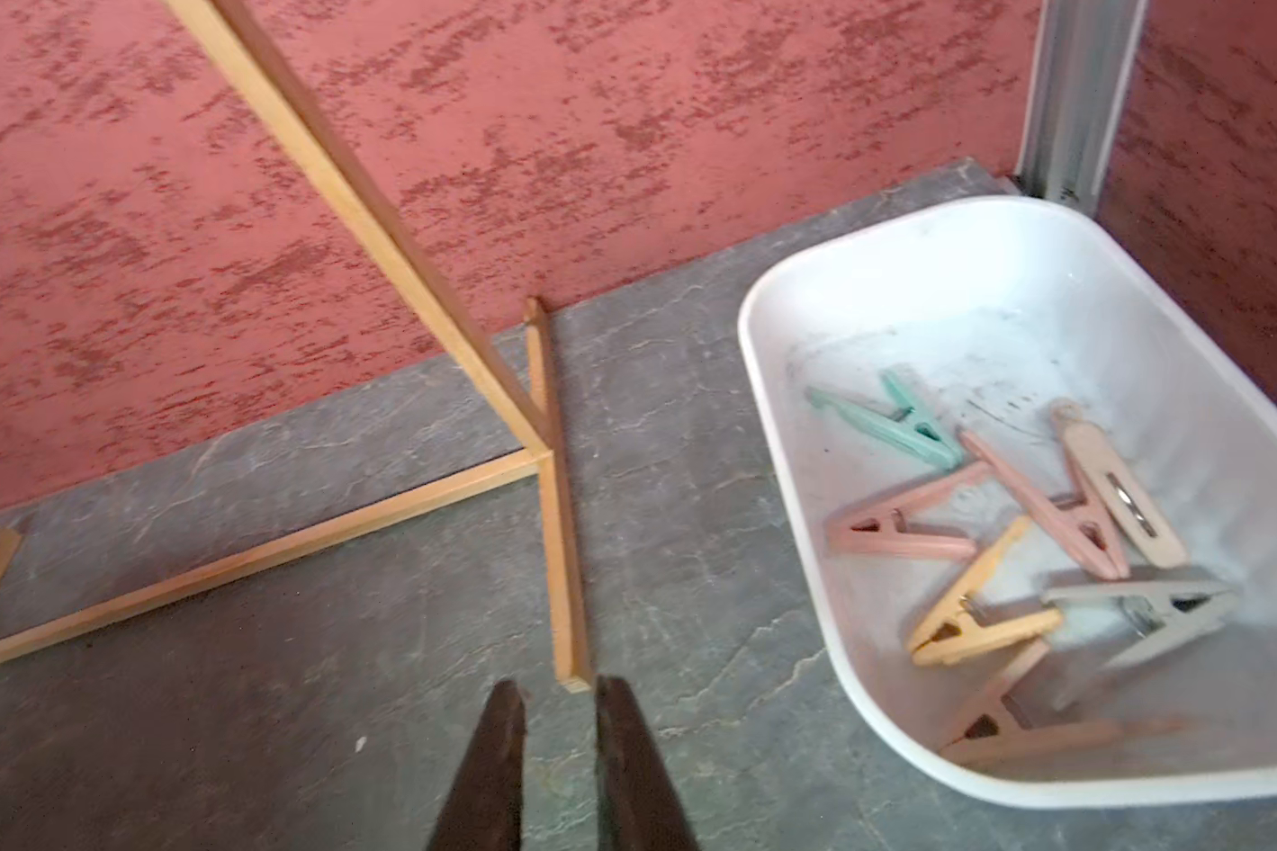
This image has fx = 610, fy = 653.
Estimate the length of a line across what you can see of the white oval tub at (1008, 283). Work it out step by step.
Actual size: about 24.5 cm
Edges: (1008, 195), (1183, 803)
Size in the image = sqrt((1183 - 1008)^2 + (803 - 195)^2) = 633 px
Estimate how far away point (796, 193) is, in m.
0.43
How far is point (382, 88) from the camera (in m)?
0.37
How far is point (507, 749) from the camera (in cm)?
7.8
